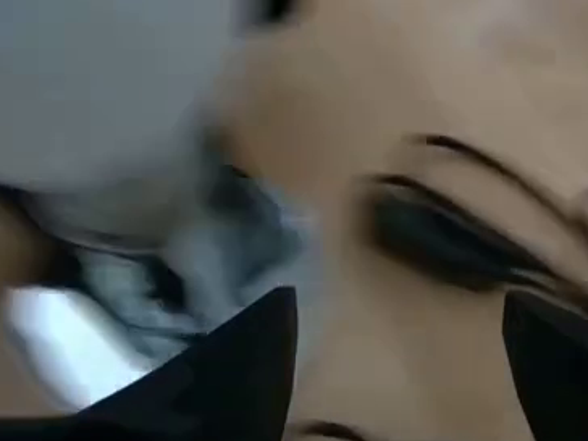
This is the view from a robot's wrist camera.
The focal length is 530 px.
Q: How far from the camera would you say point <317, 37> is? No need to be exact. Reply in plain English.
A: That's 260 millimetres.
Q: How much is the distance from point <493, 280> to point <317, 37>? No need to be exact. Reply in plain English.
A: It's about 145 millimetres.
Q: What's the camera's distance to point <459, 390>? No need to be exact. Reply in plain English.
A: Roughly 183 millimetres from the viewpoint.
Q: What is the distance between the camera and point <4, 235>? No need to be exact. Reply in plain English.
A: Somewhere near 202 millimetres.
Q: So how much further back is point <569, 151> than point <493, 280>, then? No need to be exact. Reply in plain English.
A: Looks like 34 millimetres.
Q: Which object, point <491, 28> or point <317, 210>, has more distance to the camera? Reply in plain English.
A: Point <491, 28> is more distant.
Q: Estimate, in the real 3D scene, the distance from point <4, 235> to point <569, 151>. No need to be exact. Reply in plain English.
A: Approximately 242 millimetres.
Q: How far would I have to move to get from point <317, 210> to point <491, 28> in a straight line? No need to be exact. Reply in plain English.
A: ~152 millimetres
